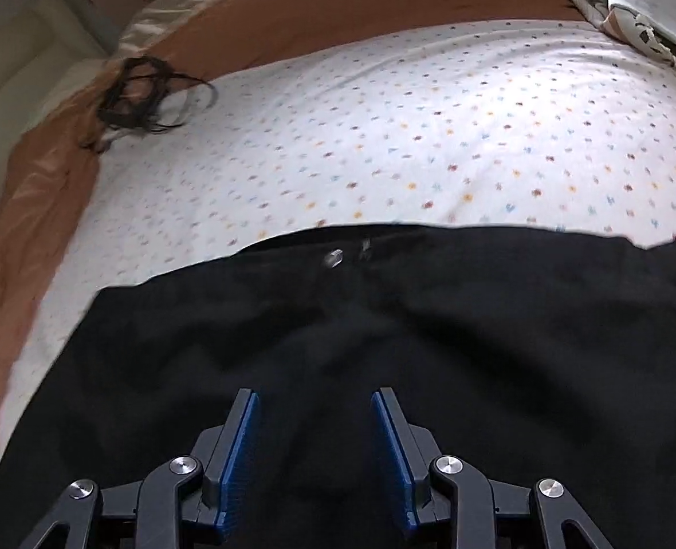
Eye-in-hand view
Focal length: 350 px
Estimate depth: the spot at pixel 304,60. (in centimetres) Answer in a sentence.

The camera is separated from the spot at pixel 304,60 by 46.6 centimetres.

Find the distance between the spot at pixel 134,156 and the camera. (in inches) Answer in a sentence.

From the lens, the spot at pixel 134,156 is about 19.9 inches away.

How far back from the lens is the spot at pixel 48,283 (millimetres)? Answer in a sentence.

Along the camera's viewing axis, the spot at pixel 48,283 is 420 millimetres out.

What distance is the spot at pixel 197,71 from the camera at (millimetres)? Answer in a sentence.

Seen from the camera, the spot at pixel 197,71 lies at a depth of 508 millimetres.

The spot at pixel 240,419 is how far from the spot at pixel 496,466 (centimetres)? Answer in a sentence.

Going straight from the spot at pixel 496,466 to the spot at pixel 240,419 covers 9.6 centimetres.

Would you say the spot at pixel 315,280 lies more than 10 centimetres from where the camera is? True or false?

True.

